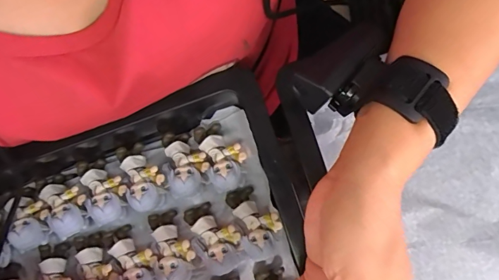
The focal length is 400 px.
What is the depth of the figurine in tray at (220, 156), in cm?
35.5
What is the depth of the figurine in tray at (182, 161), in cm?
35.4
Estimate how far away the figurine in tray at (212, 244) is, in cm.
34.5
